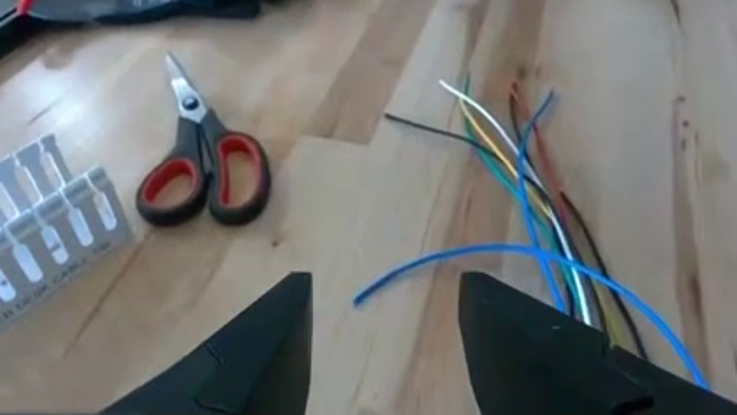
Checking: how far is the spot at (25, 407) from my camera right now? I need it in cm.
Approx. 22.8 cm
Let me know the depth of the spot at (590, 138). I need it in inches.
Approx. 13.7 in
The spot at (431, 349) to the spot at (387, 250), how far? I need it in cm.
Approx. 5.8 cm
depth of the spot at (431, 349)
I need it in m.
Approx. 0.246 m
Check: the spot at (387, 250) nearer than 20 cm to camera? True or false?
False
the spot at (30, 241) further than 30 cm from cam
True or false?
False
